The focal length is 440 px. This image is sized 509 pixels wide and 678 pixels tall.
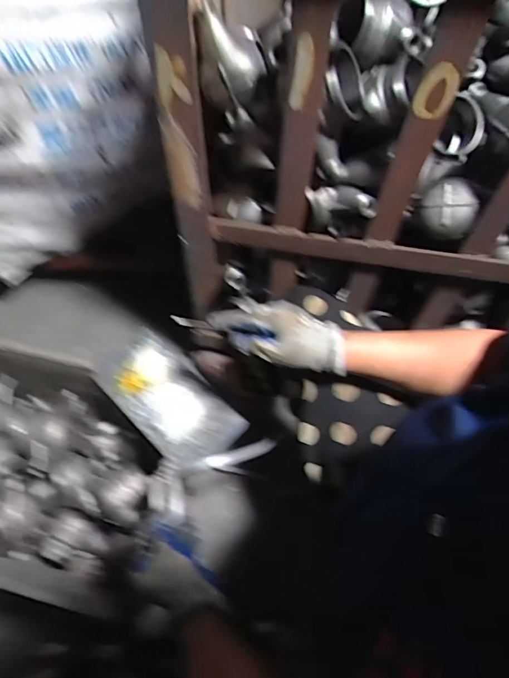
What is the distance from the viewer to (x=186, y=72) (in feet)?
1.52

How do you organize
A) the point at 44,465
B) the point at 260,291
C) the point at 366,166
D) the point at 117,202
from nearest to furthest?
the point at 366,166
the point at 44,465
the point at 260,291
the point at 117,202

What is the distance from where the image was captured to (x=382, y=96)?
54.3cm

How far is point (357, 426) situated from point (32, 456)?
1.741 ft

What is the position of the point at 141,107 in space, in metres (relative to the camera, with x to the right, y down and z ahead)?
(-0.206, -0.424, 0.809)

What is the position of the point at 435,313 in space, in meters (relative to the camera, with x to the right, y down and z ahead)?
(0.303, -0.043, 0.739)

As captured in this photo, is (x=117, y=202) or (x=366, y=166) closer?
(x=366, y=166)

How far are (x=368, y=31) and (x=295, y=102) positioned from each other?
147 mm

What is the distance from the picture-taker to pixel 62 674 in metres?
0.40

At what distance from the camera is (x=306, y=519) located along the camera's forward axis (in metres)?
0.87

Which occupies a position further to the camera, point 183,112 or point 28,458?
point 28,458

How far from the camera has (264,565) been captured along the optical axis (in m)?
0.85

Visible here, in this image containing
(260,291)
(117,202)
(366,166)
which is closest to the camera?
(366,166)

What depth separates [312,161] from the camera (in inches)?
21.57

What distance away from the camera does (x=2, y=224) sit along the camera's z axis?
2.919ft

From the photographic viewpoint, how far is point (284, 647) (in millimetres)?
447

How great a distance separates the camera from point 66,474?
747mm

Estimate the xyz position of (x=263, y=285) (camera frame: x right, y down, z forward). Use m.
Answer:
(0.017, -0.099, 0.827)

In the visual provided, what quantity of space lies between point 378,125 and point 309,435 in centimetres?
40.8

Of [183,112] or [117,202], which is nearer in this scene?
[183,112]

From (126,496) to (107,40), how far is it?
725 millimetres

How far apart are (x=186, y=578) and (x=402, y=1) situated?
2.292 ft

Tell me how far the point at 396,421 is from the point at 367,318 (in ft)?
1.09
